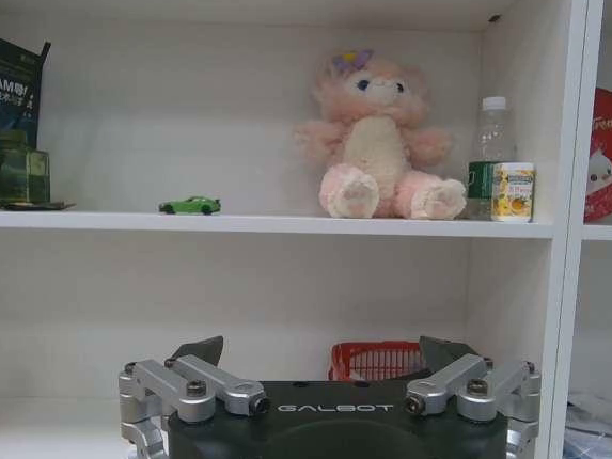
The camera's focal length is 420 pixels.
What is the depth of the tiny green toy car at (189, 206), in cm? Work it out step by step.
Real size ≈ 8.2 cm
Edges: (158, 206), (220, 206)
Apparent size = 220 - 158 = 62 px
Distance = focal length * real size / apparent size = 420 * 8.2 / 62 = 55.5 cm
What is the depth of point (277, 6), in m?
0.647
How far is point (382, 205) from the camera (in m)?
0.614
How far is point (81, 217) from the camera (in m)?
0.502
